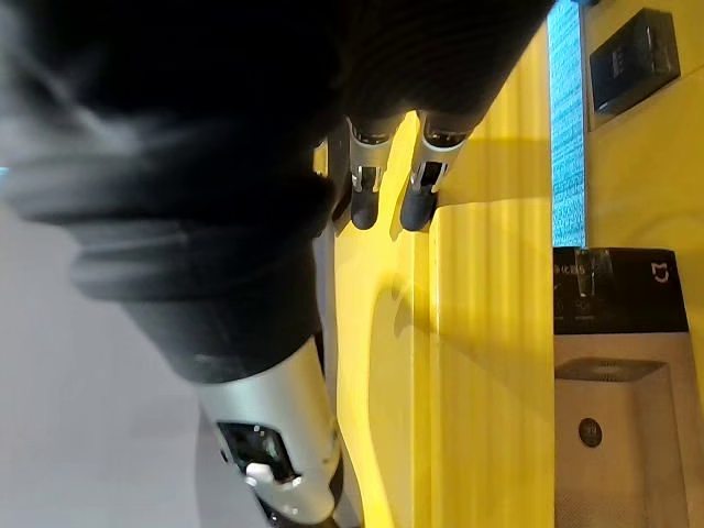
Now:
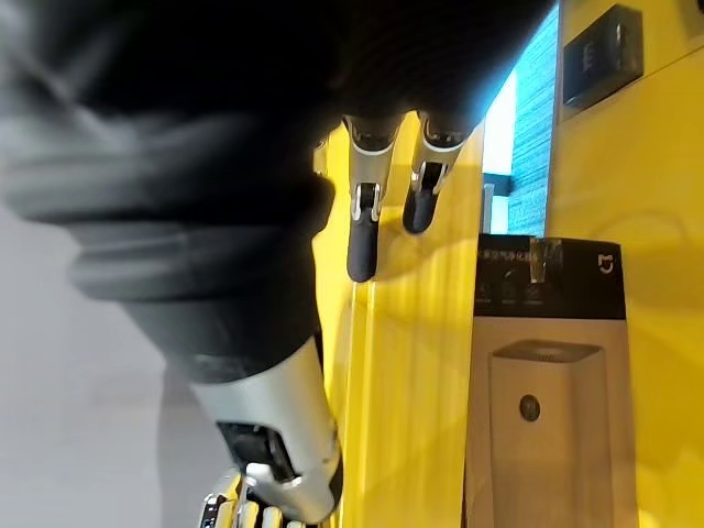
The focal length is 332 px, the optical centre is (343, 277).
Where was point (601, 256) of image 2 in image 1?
[654, 265]
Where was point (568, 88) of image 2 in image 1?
[598, 95]
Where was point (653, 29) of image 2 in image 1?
[685, 30]
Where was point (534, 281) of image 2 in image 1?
[583, 295]
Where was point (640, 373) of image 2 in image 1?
out of view
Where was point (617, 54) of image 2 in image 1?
[650, 57]
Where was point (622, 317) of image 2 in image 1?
[683, 329]
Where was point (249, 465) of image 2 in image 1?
on the gripper
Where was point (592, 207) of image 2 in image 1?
[638, 213]
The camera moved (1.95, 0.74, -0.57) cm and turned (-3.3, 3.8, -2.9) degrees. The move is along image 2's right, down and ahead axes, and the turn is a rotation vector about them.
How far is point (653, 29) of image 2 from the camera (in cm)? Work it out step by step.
In image 1: (685, 30)
Lens distortion: too large to triangulate
Depth by eye ≈ 41.0 cm
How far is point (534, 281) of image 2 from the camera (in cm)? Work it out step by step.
In image 1: (583, 295)
Lens distortion: small
With the camera's turn undone = (583, 295) rotated by (3.3, -3.8, 2.9) degrees = (550, 287)
Shift in x = 550 - 534 = 16 px
Pixels from centre = 550 - 343 = 207 px
Depth = (focal length · move right - pixels from centre · move ahead) / shift = (332 · 1.95 - 207 · (-0.57)) / 16 = (647.4 - (-117.99)) / 16 = 765.39 / 16 = 47.8 cm
